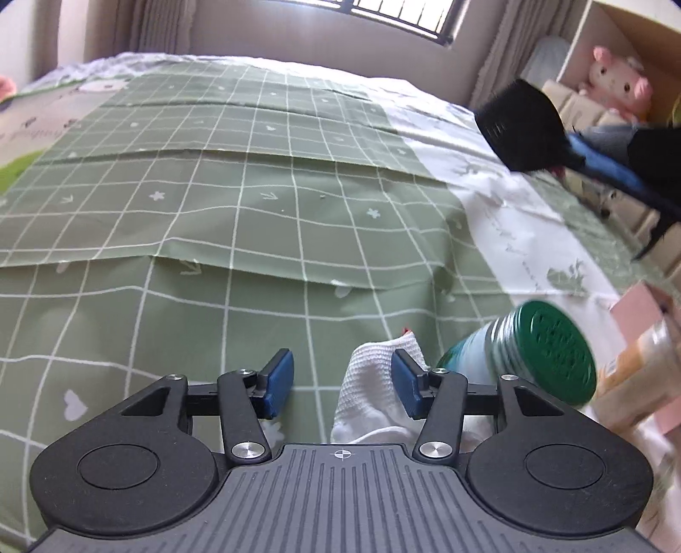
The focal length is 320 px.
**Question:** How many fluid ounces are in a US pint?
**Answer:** There are 16 US fluid ounces in a US pint.

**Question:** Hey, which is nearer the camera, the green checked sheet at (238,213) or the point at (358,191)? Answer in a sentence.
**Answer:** Of the two, the green checked sheet at (238,213) and the point at (358,191), the one nearest the camera is the green checked sheet at (238,213).

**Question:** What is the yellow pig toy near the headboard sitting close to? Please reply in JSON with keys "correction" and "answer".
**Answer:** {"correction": "The pig toy is pink, not yellow.", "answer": "It sits by the beige padded headboard."}

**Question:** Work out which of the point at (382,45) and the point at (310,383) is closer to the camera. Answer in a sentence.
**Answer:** Between the point at (382,45) and the point at (310,383), the one that comes first in depth is the point at (310,383).

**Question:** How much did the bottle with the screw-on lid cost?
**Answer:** Can't tell from the photo.

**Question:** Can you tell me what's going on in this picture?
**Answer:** A dark gripper with blue-tipped fingers is over a bed with a green and white checked sheet, with bottles, a white knitted cloth item and a black and blue object nearby, and a plush toy and a window in the background.

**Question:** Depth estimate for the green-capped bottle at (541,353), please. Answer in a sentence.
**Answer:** The camera is separated from the green-capped bottle at (541,353) by 123 millimetres.

